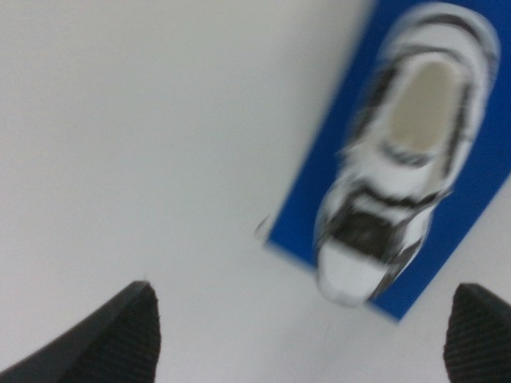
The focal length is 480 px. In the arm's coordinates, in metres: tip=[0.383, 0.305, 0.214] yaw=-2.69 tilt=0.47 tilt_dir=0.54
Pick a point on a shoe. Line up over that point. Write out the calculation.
Shoe: pixel (375, 192)
Where the gripper would land: (417, 162)
Gap right in the picture ≈ -0.018 m
Gap up in the picture ≈ -0.019 m
Picture right, in the arm's axes = (cos(yaw), sin(yaw)) = (cos(-2.69), sin(-2.69)) = (-0.900, -0.436)
Picture up, in the arm's axes = (-sin(yaw), cos(yaw)) = (0.436, -0.900)
Move = gap right × picture right + gap up × picture up = -0.018 × (-0.900, -0.436) + (-0.019) × (0.436, -0.900) = (0.008, 0.025) m
Target = tip + move = (0.383, 0.305) + (0.008, 0.025) = (0.391, 0.330) m
Length of the move = √(0.008² + 0.025²) = 0.026 m
Lined up before the move (within 0.02 m)? 0.026 ≥ 0.02, so no
